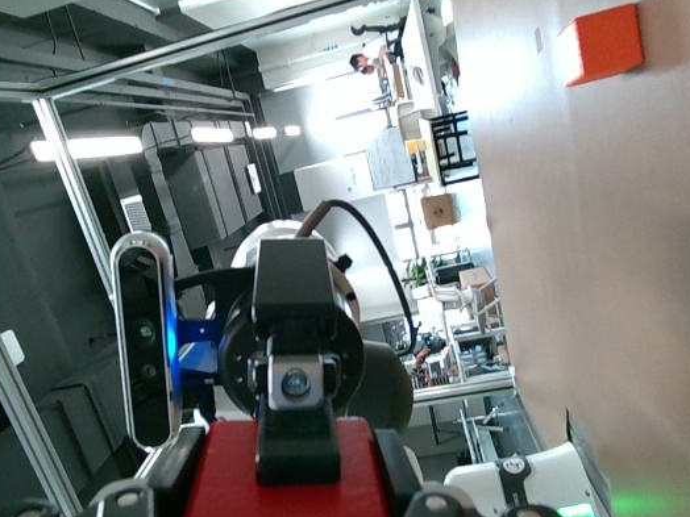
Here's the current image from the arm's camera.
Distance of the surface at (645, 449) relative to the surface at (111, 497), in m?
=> 0.648m or so.
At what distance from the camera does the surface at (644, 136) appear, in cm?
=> Looks like 45.6cm.
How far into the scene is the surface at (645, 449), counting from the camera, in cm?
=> Close to 59.1cm.
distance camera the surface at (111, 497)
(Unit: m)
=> Roughly 0.111m from the viewpoint.
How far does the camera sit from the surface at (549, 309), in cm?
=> Around 92.6cm.
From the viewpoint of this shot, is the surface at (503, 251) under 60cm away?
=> no
